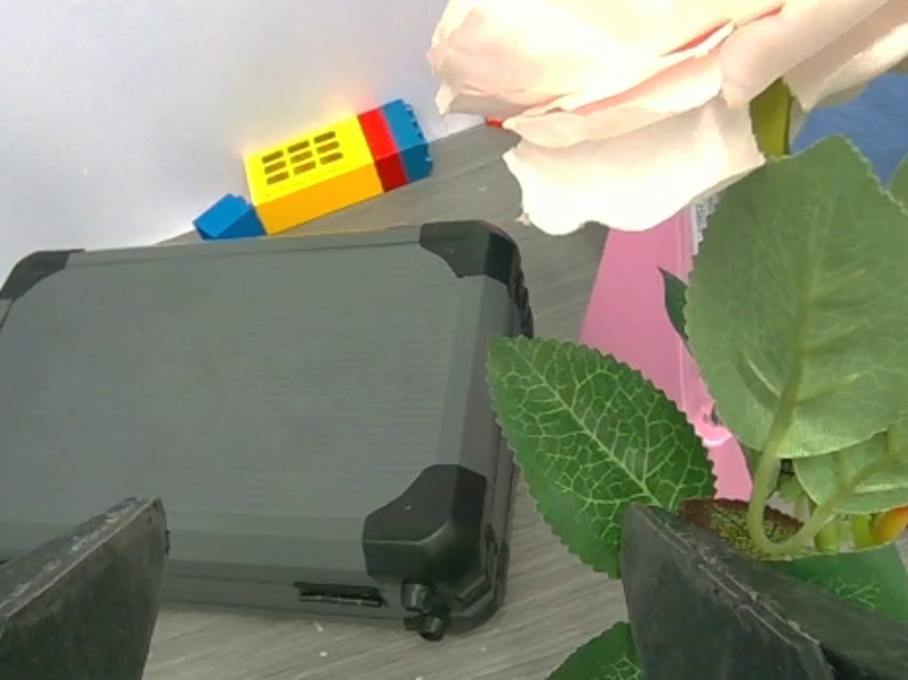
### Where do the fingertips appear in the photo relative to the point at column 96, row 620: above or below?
Above

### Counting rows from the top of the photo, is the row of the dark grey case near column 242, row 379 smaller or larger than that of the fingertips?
Smaller

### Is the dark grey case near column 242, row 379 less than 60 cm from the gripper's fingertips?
Yep

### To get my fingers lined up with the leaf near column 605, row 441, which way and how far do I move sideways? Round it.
4 cm right

